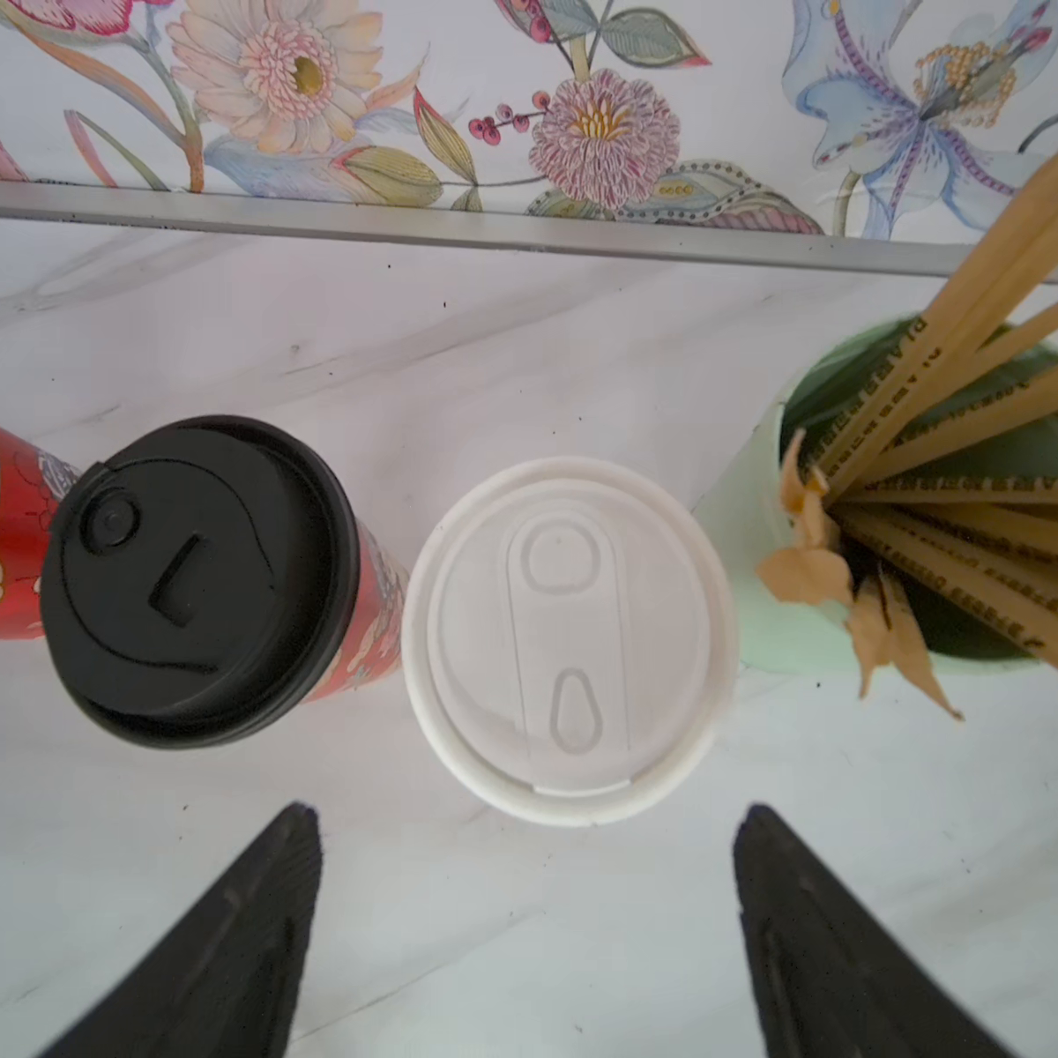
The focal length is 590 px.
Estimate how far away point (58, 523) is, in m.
0.161
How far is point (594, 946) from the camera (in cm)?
28.5
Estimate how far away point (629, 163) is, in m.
0.373
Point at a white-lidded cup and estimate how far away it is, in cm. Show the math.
Position in the image: (570, 632)
Endpoints: (402, 647), (738, 637)
Span in the image = √((738 - 402)² + (647 - 637)²) = 336 px
Actual span ≈ 8.4 cm
Distance from the camera = focal length × actual span / span in the image = 590 × 8.4 / 336 = 14.8 cm
